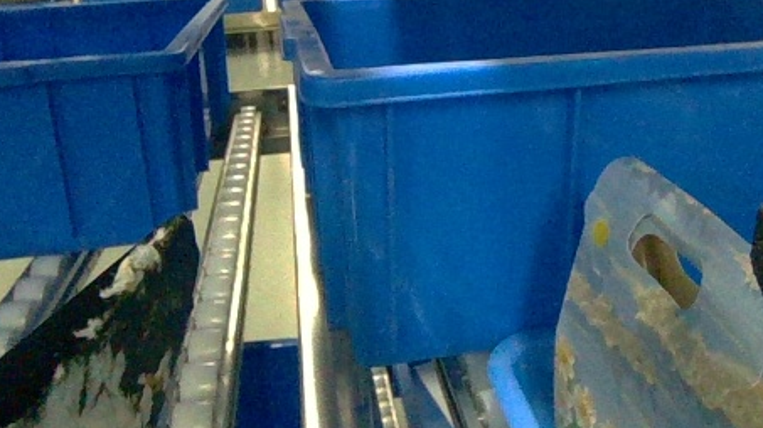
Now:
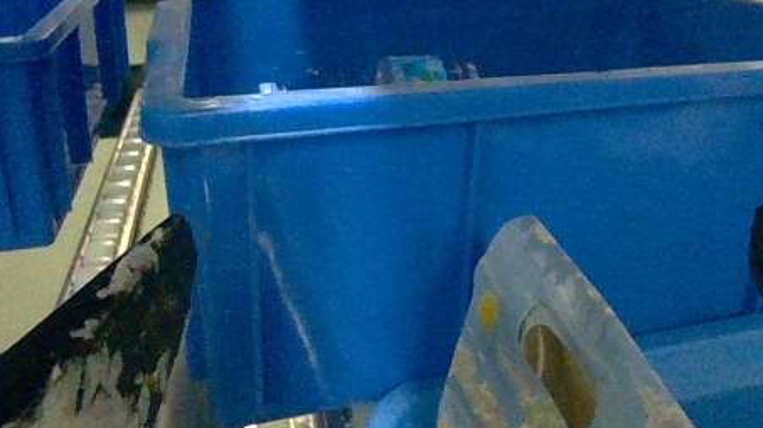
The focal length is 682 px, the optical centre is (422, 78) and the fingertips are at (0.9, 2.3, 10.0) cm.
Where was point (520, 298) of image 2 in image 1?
[628, 216]
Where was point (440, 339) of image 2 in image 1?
[544, 293]
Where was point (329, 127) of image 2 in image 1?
[454, 91]
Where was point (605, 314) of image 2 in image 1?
[703, 214]
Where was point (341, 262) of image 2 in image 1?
[464, 214]
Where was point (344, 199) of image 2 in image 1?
[467, 156]
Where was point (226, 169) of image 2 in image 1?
[370, 127]
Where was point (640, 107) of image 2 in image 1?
[721, 76]
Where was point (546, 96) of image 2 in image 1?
[636, 66]
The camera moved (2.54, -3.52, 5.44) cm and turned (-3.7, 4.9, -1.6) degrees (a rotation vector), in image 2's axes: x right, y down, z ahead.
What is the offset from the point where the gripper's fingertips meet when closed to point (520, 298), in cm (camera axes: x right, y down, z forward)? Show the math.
Same point in image 1: (628, 216)
Lens distortion: small
Without the rotation = (628, 216) rotated by (3.7, -4.9, 1.6) degrees = (561, 173)
Parallax in y = 173 - 298 = -125 px
Pixels from centre = 173 - 78 = 95 px
Depth = (focal length * move down - pixels from centre * move ahead) / parallax = (682 * (-3.52) - 95 * 5.44) / (-125) = (-2400.64 - 516.8) / (-125) = -2917.44 / (-125) = 23.3 cm
Right of the camera = (x - centre x) * depth / focal length = (520 - 422) * 23.3 / 682 = 3.3 cm
Down from the camera = (y - centre y) * depth / focal length = (298 - 78) * 23.3 / 682 = 7.5 cm
Offset = (right, down, depth) - fingertips = (3.3, 7.5, 23.3) - (0.9, 2.3, 10.0) = (2.4, 5.2, 13.3) cm
Between the fingers? no
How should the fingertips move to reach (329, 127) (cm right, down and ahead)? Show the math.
Same point in image 1: (454, 91)
Lens distortion: small
Without the rotation = (454, 91) rotated by (3.7, -4.9, 1.6) degrees = (396, 47)
Parallax in y = 47 - 127 = -80 px
Pixels from centre = 47 - 78 = -31 px
Depth = (focal length * move down - pixels from centre * move ahead) / parallax = (682 * (-3.52) - (-31) * 5.44) / (-80) = (-2400.64 - (-168.64)) / (-80) = -2232 / (-80) = 27.9 cm
Right of the camera = (x - centre x) * depth / focal length = (329 - 422) * 27.9 / 682 = -3.8 cm
Down from the camera = (y - centre y) * depth / focal length = (127 - 78) * 27.9 / 682 = 2.0 cm
Offset = (right, down, depth) - fingertips = (-3.8, 2.0, 27.9) - (0.9, 2.3, 10.0) = (-4.7, -0.3, 17.9) cm
Between the fingers? no
